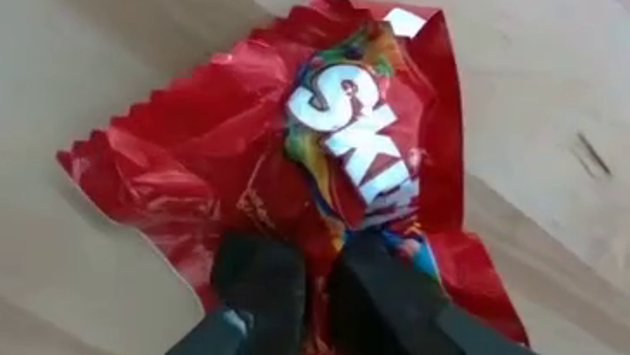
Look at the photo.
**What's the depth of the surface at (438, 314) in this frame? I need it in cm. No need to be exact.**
about 7 centimeters

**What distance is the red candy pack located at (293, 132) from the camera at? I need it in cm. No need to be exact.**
about 9 centimeters

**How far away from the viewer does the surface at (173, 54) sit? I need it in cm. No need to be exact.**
about 10 centimeters

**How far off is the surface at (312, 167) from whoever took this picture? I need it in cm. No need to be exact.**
about 9 centimeters

